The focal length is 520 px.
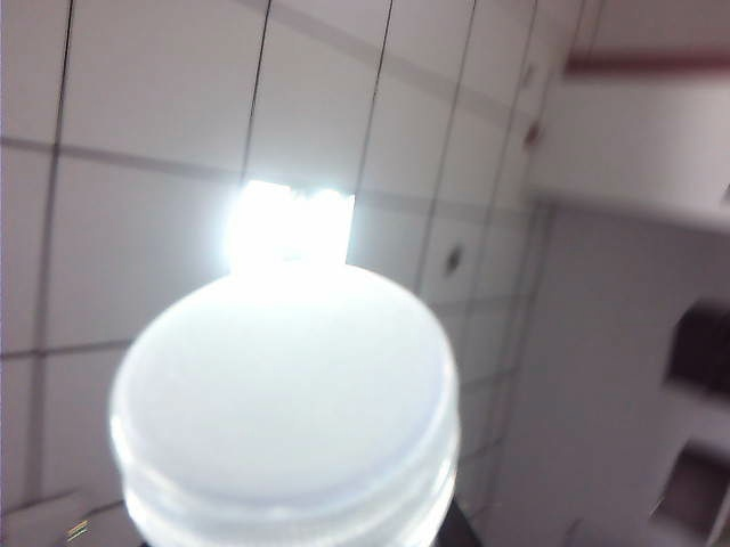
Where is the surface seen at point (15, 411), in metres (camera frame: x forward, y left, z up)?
(1.347, 0.923, -0.364)

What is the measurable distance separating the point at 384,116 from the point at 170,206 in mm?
947

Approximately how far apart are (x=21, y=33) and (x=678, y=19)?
9.075 feet

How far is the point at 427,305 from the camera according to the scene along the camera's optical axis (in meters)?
2.57

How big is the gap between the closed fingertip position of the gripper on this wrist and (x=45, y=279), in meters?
1.49

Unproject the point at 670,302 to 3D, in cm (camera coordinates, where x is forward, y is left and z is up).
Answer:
(282.3, -161.6, -16.7)

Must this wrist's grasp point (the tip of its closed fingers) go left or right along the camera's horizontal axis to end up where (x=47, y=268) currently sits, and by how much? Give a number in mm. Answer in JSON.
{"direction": "left", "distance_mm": 819}

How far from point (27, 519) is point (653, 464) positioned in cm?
294.2

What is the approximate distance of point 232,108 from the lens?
5.207ft

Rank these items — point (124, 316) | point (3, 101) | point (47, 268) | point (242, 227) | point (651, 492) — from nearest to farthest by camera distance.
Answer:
point (3, 101)
point (47, 268)
point (124, 316)
point (242, 227)
point (651, 492)

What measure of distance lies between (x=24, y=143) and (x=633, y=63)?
8.822ft

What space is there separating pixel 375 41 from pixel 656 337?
2.18 meters

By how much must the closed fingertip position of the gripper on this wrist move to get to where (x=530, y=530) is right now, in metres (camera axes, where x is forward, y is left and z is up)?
(3.267, -1.036, -1.633)

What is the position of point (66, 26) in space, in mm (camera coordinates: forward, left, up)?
(1242, 729, 587)

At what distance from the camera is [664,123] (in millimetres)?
2565

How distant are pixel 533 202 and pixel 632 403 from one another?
127.6cm

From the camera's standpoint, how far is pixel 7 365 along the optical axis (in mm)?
1311

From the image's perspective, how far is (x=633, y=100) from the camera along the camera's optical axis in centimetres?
264.8

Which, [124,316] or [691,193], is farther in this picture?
[691,193]

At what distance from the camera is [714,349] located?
2.65 meters

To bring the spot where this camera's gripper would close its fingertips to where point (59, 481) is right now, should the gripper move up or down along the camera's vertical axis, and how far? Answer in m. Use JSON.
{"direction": "down", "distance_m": 0.556}

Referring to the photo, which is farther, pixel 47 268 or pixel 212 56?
pixel 212 56

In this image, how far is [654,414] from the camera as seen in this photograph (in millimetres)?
2891

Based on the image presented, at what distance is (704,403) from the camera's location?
2.74 m

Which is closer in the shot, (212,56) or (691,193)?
(212,56)

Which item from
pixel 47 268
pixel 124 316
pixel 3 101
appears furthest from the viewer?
pixel 124 316

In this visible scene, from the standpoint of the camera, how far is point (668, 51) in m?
2.57
